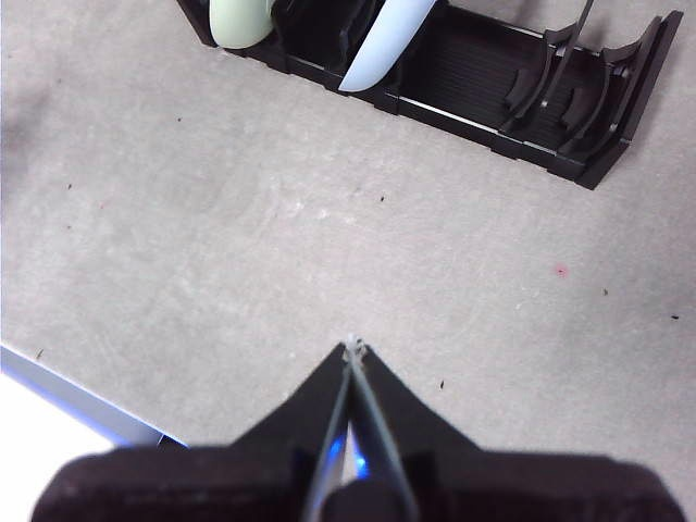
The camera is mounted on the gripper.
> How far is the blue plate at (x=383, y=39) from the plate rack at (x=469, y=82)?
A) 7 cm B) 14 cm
B
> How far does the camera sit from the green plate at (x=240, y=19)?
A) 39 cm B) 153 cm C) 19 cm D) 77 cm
A
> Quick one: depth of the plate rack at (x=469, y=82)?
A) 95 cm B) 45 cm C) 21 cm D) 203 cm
B
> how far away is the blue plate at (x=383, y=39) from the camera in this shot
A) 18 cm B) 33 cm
B
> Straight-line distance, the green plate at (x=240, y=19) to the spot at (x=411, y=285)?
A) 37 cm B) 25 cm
B
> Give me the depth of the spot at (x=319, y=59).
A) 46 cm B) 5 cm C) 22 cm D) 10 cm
A
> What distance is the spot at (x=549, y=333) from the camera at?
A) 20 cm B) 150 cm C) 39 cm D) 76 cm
C
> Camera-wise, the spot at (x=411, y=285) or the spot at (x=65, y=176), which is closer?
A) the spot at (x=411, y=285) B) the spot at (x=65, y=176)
A
